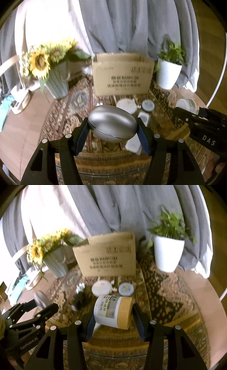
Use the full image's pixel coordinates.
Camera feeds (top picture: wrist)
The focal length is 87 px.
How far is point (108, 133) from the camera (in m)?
0.091
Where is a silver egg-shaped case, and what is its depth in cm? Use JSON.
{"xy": [112, 123], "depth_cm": 9.2}
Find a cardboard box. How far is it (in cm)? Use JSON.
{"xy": [123, 74], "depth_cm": 30.4}
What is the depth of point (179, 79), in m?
0.421
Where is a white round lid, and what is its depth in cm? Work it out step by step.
Location: (126, 106)
Edges: (119, 99), (137, 109)
Size in pixels = sqrt((137 - 119)^2 + (109 - 99)^2) = 21 px
Physical size: about 7.1 cm
Depth = focal length * physical size / size in pixels = 87 * 7.1 / 21 = 29.4 cm
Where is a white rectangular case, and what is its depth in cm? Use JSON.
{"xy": [134, 142], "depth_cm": 20.4}
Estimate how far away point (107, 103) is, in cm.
34.1
